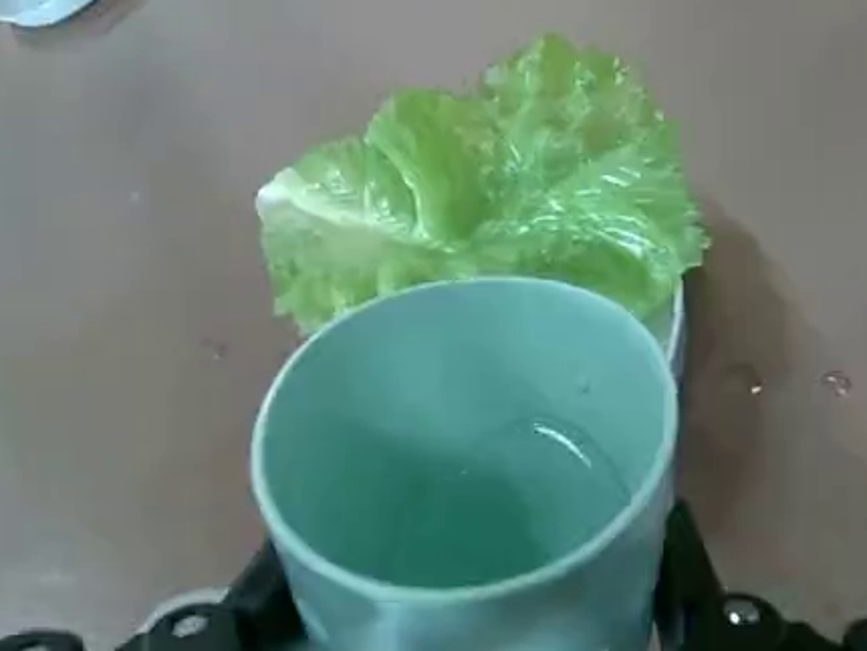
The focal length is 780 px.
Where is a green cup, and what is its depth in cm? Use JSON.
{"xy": [464, 444], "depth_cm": 15.0}
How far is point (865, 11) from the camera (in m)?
0.28
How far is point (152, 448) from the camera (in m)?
0.36
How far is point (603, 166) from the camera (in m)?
0.23
